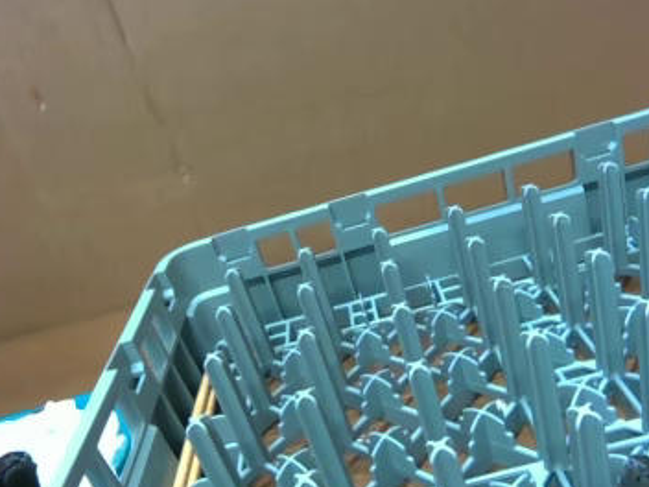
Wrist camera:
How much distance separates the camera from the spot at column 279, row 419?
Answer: Looks like 40.8 cm.
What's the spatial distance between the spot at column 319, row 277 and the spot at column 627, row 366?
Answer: Best guess: 20.5 cm.
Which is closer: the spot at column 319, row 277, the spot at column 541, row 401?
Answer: That's the spot at column 541, row 401.
